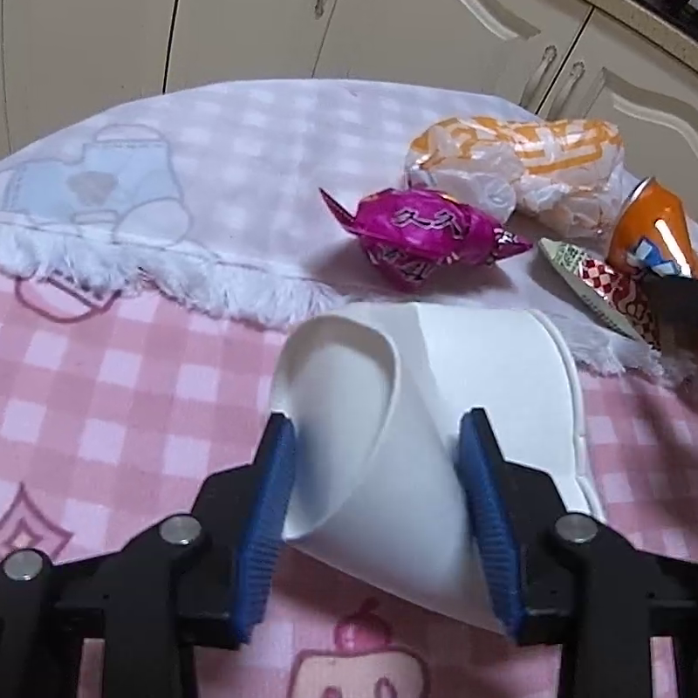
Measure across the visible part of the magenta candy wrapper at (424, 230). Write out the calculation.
True size ~ 3.3 cm
Edges: (424, 190), (426, 281)
Size in the image = sqrt((426 - 424)**2 + (281 - 190)**2) = 91 px
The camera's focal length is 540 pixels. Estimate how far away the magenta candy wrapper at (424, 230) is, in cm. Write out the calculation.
Depth = focal length * true size / size in the image = 540 * 3.3 / 91 = 19.6 cm
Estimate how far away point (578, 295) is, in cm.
23.4
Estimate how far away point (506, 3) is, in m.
0.721
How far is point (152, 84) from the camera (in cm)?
113.2
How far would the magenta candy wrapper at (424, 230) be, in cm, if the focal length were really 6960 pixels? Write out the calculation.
Depth = focal length * true size / size in the image = 6960 * 3.3 / 91 = 252.4 cm
